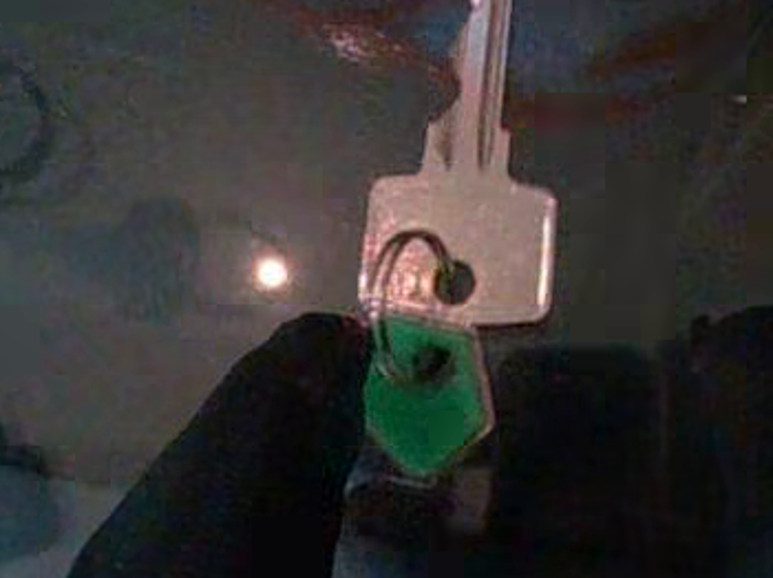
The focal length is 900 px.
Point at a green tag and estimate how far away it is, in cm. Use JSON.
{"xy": [427, 418], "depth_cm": 11.6}
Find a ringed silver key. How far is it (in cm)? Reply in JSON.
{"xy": [495, 223], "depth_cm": 12.0}
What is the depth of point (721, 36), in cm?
12.7
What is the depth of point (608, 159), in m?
0.125
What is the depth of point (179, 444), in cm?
7.6
